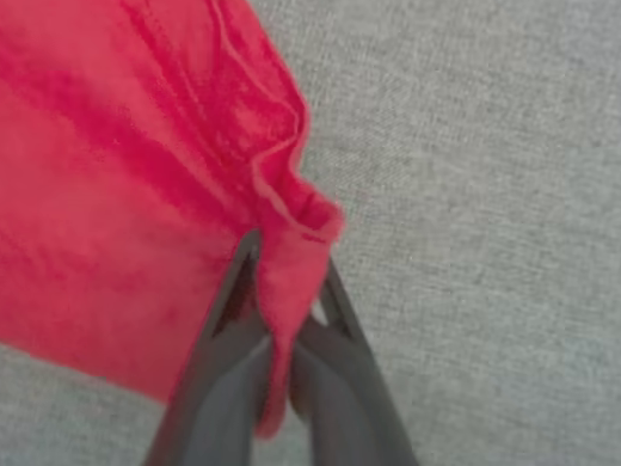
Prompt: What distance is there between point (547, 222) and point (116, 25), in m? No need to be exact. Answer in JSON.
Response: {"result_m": 0.11}

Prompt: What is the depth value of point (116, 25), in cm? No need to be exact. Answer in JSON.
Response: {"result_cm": 13}

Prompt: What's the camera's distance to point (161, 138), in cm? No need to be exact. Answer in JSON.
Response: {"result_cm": 13}

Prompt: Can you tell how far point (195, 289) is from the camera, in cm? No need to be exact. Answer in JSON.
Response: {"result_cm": 13}

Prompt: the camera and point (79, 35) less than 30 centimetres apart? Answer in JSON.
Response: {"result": true}

